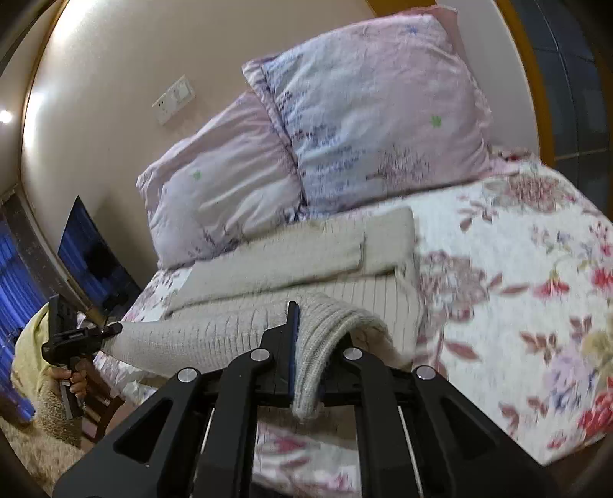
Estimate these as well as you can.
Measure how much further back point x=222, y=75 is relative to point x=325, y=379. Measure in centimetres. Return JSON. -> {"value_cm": 36.5}
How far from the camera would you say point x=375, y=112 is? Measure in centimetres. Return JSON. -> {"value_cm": 35.0}
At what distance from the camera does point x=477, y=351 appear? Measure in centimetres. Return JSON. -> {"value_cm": 15.1}
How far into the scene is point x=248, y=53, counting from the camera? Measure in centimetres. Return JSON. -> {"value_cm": 40.0}
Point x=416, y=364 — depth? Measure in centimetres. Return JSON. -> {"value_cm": 17.7}
